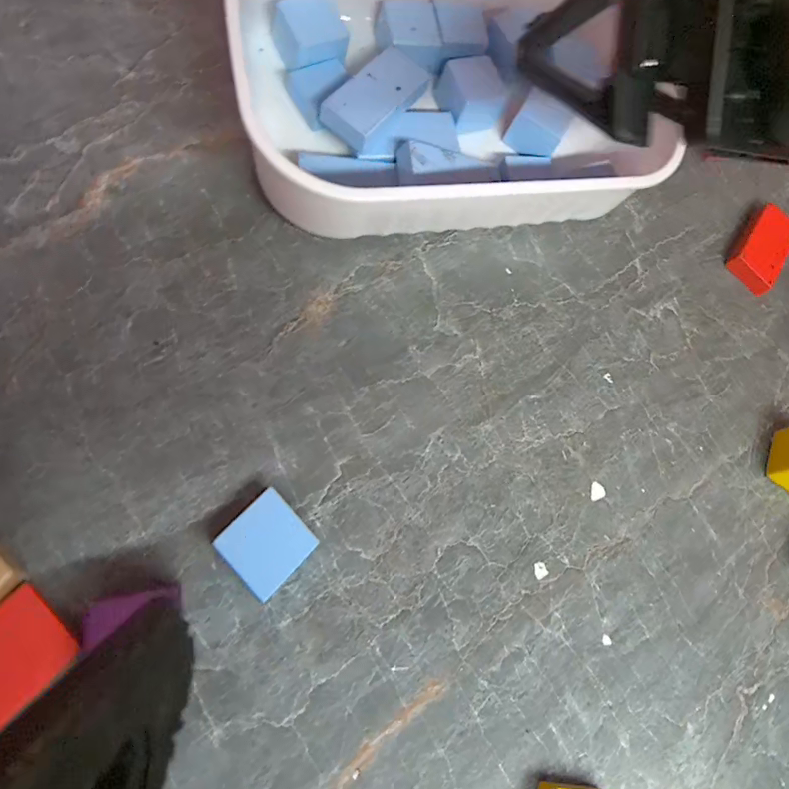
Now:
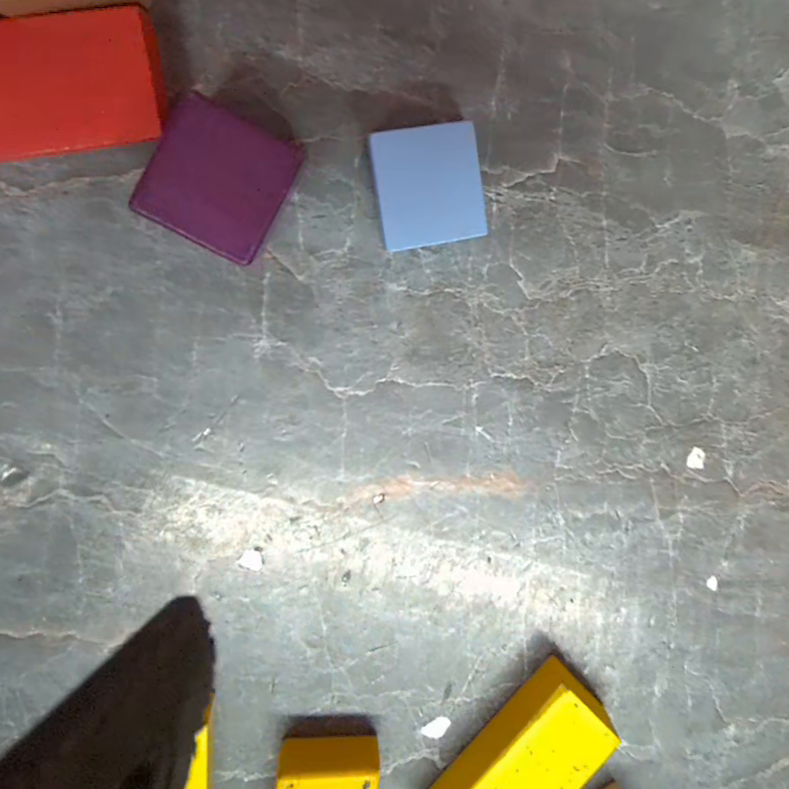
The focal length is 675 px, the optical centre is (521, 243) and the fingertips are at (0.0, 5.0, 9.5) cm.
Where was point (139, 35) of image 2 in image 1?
[35, 598]
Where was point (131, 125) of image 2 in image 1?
[55, 658]
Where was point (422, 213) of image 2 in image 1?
[272, 562]
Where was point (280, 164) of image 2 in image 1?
[167, 605]
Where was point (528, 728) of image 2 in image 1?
out of view
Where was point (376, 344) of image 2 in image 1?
[292, 670]
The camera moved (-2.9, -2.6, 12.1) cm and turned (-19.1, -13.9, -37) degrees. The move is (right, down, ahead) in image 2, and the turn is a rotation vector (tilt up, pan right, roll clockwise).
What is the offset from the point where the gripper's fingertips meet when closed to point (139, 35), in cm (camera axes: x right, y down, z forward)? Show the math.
Match in image 1: (35, 598)
Lens distortion: small, but non-square pixels can throw off triangulation
Depth ≈ 16.1 cm
Right of the camera ≈ -9.1 cm
Down from the camera ≈ -4.7 cm
Offset = (right, down, depth) − fingertips = (-9.1, -4.7, 16.1) − (0.0, 5.0, 9.5) = (-9.1, -9.7, 6.6) cm
Between the fingers? no
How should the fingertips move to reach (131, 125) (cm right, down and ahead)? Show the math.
Match in image 1: (55, 658)
Lens distortion: small, but non-square pixels can throw off triangulation
Depth ≈ 16.2 cm
Right of the camera = (x − centre x) × depth ÷ focal length = (131 − 521) × 16.2 ÷ 675 = -9.4 cm
Down from the camera = (y − centre y) × depth ÷ focal length = (125 − 243) × 16.2 ÷ 675 = -2.8 cm
Offset = (right, down, depth) − fingertips = (-9.4, -2.8, 16.2) − (0.0, 5.0, 9.5) = (-9.4, -7.8, 6.7) cm
Between the fingers? no
